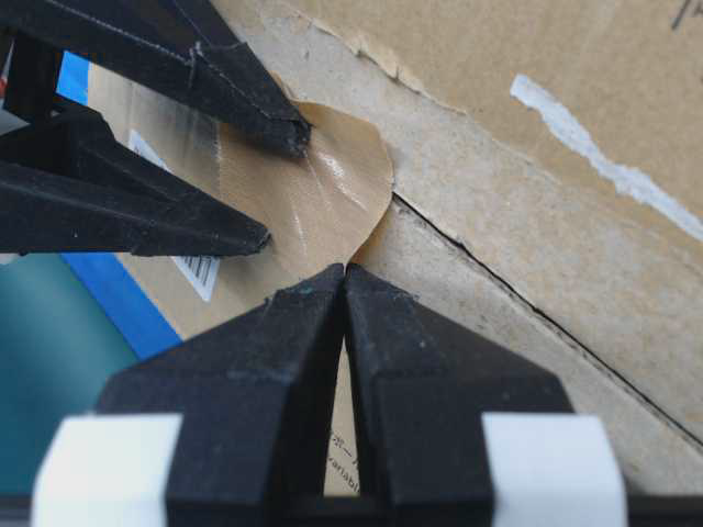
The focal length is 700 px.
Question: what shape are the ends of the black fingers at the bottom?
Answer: tapered to a point

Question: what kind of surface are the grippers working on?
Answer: they're working on a worn brown cardboard box.

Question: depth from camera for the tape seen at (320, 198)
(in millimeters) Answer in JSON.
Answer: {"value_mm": 160}

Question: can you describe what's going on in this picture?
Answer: two black grippers are working close to a cardboard box, and the one on the left is at a loose flap of brown tape that's been partly peeled up. the box has a dark seam running across it, and some of its top paper layer is torn away. a blue strip and a dark teal area show at the left.

